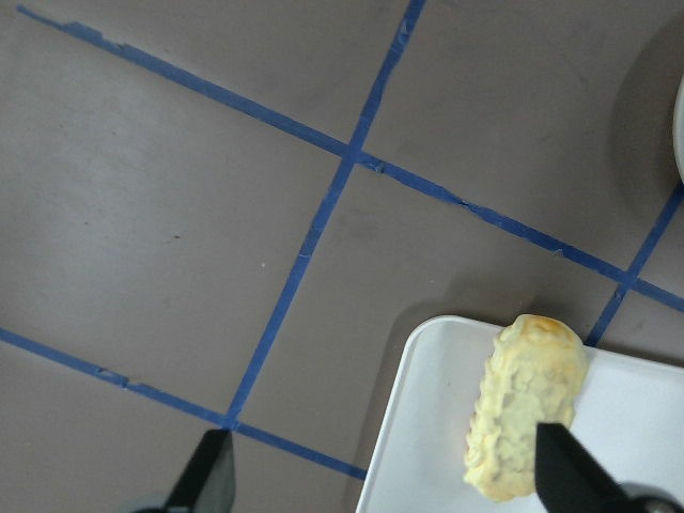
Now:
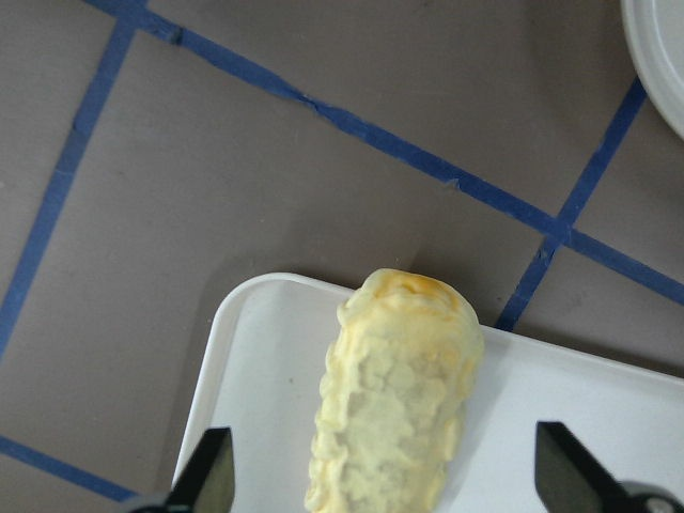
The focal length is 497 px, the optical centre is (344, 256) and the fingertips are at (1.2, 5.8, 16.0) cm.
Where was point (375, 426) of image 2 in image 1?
[519, 413]
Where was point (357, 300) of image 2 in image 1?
[510, 337]
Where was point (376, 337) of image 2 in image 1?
[523, 359]
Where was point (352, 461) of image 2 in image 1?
[503, 435]
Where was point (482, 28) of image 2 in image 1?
[579, 153]
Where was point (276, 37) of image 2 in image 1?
[445, 165]
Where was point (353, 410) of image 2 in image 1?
[505, 404]
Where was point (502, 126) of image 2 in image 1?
[591, 214]
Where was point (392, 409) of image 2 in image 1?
[531, 402]
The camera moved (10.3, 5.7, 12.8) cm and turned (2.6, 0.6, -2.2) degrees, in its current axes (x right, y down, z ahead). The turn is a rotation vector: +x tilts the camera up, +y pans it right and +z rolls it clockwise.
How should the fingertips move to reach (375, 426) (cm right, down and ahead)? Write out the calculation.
Match in image 1: (519, 413)
Lens distortion: small
With the camera's turn undone = (519, 413) rotated by (-2.6, -0.6, 2.2) degrees = (509, 444)
Disparity in x = 509 - 375 = 134 px
Pixels from centre = 509 - 344 = 165 px
Depth = (focal length * move right - pixels from centre * move ahead) / disparity = (497 * 10.3 - 165 * 12.8) / 134 = (5119.1 - 2112) / 134 = 3007.1 / 134 = 22.4 cm
Right of the camera = (x - centre x) * depth / focal length = (375 - 344) * 22.4 / 497 = 1.4 cm
Down from the camera = (y - centre y) * depth / focal length = (426 - 256) * 22.4 / 497 = 7.7 cm
From the fingertips = (right, down, depth) - fingertips = (1.4, 7.7, 22.4) - (1.2, 5.8, 16.0) = (0.2, 1.9, 6.4) cm
If I closed now, would that point be between the fingertips? no
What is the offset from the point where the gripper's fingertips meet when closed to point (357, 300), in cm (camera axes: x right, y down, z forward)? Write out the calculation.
Match in image 1: (510, 337)
Lens distortion: small
With the camera's turn undone = (510, 337) rotated by (-2.6, -0.6, 2.2) degrees = (502, 366)
Disparity in x = 502 - 357 = 145 px
Pixels from centre = 502 - 344 = 158 px
Depth = (focal length * move right - pixels from centre * move ahead) / disparity = (497 * 10.3 - 158 * 12.8) / 145 = (5119.1 - 2022.4) / 145 = 3096.7 / 145 = 21.4 cm
Right of the camera = (x - centre x) * depth / focal length = (357 - 344) * 21.4 / 497 = 0.6 cm
Down from the camera = (y - centre y) * depth / focal length = (300 - 256) * 21.4 / 497 = 1.9 cm
From the fingertips = (right, down, depth) - fingertips = (0.6, 1.9, 21.4) - (1.2, 5.8, 16.0) = (-0.6, -3.9, 5.4) cm
If I closed now, would that point be between the fingertips? no
